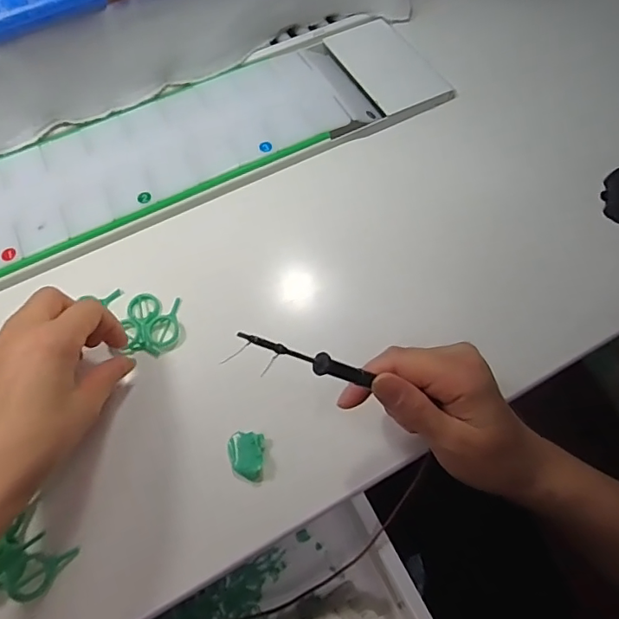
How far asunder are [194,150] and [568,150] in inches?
15.94

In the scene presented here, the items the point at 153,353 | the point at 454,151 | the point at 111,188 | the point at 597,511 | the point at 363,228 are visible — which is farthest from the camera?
the point at 363,228

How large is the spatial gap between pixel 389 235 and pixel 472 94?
21.2 cm

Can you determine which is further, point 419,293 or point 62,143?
point 419,293

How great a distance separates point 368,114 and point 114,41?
0.791 feet

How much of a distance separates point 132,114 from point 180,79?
0.063m

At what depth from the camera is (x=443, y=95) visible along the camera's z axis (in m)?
0.472

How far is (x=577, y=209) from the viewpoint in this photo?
0.554 metres

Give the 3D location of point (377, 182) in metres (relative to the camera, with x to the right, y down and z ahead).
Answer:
(0.093, -0.178, 0.671)

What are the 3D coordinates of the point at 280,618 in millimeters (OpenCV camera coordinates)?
(-22, 227, 410)

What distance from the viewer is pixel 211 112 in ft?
1.451

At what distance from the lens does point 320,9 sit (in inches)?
19.42

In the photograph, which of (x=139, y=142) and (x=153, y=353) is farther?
(x=139, y=142)

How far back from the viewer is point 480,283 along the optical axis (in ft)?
2.196

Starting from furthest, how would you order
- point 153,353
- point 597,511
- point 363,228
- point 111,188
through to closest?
1. point 363,228
2. point 111,188
3. point 153,353
4. point 597,511

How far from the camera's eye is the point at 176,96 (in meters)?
0.452

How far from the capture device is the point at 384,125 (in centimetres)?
46.9

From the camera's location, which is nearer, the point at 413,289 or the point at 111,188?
the point at 111,188

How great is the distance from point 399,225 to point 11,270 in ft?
1.566

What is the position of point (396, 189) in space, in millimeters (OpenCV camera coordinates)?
(118, -168, 670)

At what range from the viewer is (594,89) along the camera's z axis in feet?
1.681

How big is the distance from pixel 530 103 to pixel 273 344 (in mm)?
486

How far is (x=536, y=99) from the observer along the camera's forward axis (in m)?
0.554
